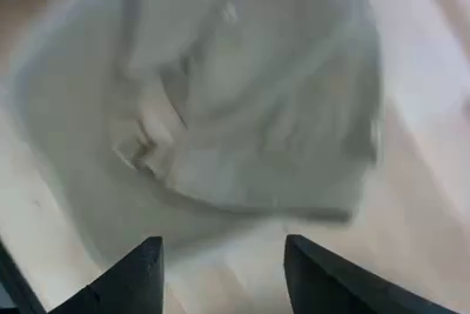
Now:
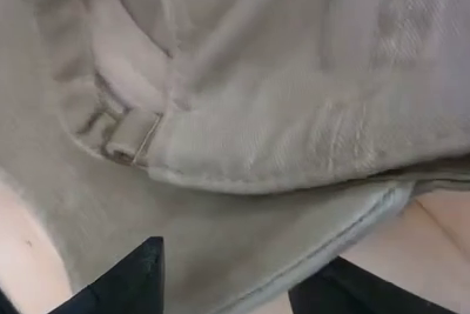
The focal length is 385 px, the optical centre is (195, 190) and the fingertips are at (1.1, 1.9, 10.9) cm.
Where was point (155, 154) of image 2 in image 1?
[171, 176]
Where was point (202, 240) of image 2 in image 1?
[186, 224]
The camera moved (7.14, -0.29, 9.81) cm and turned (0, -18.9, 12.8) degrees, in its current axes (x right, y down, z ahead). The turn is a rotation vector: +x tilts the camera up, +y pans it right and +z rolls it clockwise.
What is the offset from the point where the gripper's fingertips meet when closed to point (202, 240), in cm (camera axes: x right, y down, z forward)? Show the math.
Match in image 1: (186, 224)
Lens distortion: small
With the camera's turn undone = (186, 224) rotated by (0, 18.9, -12.8) degrees = (324, 212)
Parallax in x = 324 − 202 = 122 px
Pixels from centre = 324 − 195 = 129 px
Depth = (focal length × move right − pixels from centre × move ahead) ÷ parallax = (385 × 7.14 − 129 × 9.81) ÷ 122 = (2748.9 − 1265.49) ÷ 122 = 1483.41 ÷ 122 = 12.2 cm
Right of the camera = (x − centre x) × depth ÷ focal length = (202 − 195) × 12.2 ÷ 385 = 0.2 cm
Down from the camera = (y − centre y) × depth ÷ focal length = (240 − 190) × 12.2 ÷ 385 = 1.6 cm
Offset = (right, down, depth) − fingertips = (0.2, 1.6, 12.2) − (1.1, 1.9, 10.9) = (-0.9, -0.3, 1.3) cm
Between the fingers? maybe
